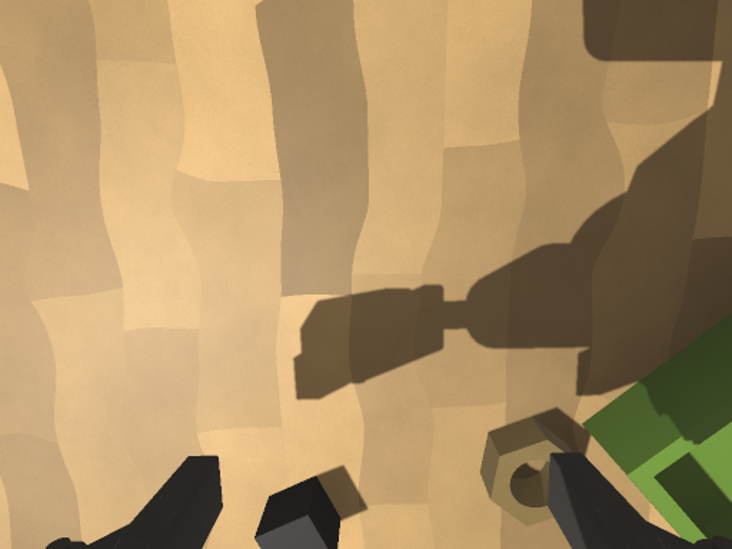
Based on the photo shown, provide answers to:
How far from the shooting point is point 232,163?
16.0 cm

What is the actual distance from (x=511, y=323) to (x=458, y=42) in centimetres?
10.5

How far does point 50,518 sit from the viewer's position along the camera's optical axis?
190 millimetres

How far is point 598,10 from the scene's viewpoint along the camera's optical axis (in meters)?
0.148

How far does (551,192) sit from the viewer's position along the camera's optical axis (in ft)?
0.523

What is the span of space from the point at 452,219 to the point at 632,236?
68mm

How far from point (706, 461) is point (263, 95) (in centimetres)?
22.4

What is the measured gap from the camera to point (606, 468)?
0.180 metres

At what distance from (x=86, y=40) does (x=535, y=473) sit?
0.239 metres

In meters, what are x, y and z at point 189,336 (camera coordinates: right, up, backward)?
(-0.071, -0.025, -0.173)

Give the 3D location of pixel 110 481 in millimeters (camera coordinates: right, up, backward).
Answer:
(-110, -89, -186)

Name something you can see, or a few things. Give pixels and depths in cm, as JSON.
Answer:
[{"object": "block", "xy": [299, 519], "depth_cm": 16.1}, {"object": "nut", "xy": [508, 456], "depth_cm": 16.1}]

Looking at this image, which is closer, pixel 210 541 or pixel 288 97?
pixel 288 97

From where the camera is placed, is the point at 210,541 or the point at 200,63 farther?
the point at 210,541

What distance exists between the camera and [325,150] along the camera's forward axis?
15.8cm

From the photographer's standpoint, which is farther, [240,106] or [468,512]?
[468,512]

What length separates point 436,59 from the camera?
15.2 centimetres

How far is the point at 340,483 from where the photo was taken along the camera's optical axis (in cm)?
18.4
